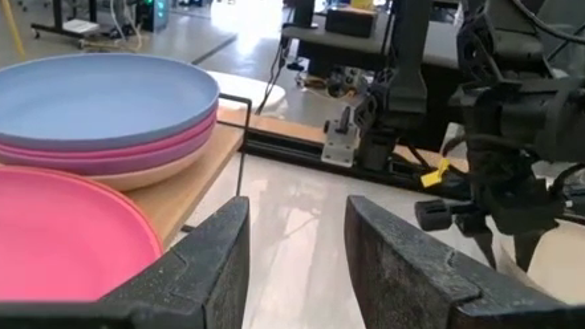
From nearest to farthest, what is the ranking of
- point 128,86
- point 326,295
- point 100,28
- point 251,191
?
point 128,86, point 326,295, point 251,191, point 100,28

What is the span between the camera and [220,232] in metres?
0.08

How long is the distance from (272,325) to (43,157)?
263mm

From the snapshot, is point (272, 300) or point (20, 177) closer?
point (20, 177)

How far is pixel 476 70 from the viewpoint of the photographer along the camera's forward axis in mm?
447

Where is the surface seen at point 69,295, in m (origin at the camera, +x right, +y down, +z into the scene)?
(-0.124, 0.073, 0.232)

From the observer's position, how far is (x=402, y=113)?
26.13 inches

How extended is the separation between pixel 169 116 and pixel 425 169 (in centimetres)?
50.2

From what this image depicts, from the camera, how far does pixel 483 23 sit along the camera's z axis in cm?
43.3

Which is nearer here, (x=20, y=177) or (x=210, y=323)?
(x=210, y=323)

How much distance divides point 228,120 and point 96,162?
52.6cm

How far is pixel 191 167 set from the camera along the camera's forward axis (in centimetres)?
35.7

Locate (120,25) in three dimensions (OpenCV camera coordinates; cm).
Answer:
(-157.9, -126.8, 377.0)

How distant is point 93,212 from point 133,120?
119mm

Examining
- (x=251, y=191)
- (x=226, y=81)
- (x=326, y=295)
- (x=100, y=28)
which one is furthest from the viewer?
(x=100, y=28)

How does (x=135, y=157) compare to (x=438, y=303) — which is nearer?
(x=438, y=303)

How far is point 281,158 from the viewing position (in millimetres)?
715

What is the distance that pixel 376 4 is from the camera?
3.511ft

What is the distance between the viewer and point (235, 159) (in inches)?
27.19

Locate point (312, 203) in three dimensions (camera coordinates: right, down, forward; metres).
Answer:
(0.027, 0.055, 0.615)

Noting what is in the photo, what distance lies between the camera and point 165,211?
301 millimetres

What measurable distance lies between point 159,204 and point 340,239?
30.1 centimetres

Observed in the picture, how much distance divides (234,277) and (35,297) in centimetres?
20.2
